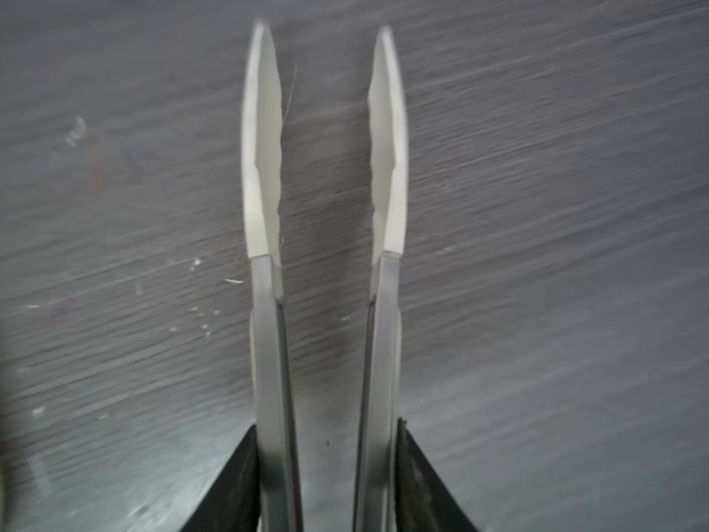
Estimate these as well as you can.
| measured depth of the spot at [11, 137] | 11.3 centimetres |
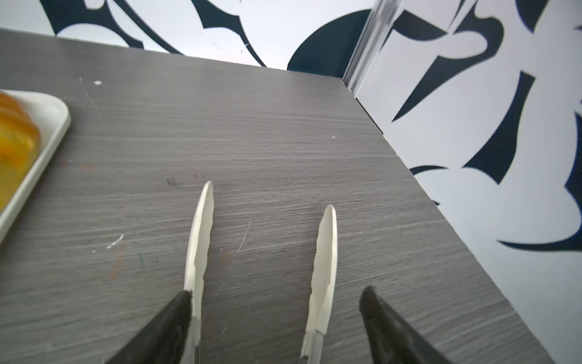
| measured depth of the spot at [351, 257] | 18.3 centimetres |
